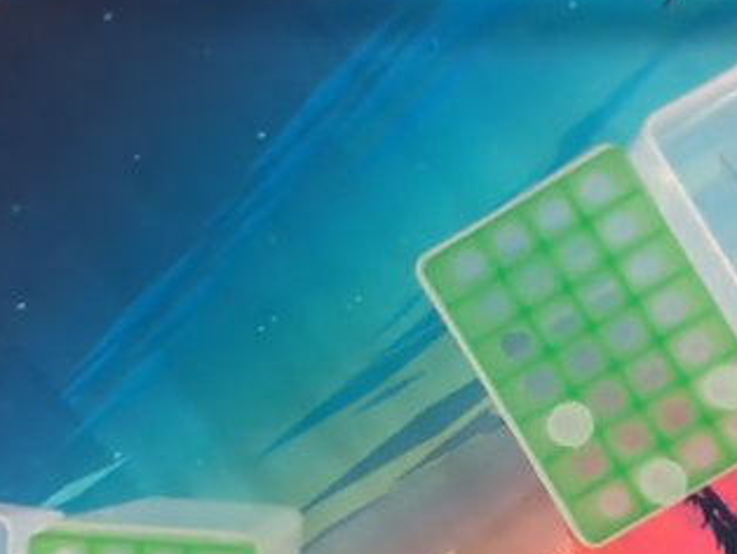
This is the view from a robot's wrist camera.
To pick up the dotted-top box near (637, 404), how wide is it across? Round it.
About 8 centimetres.
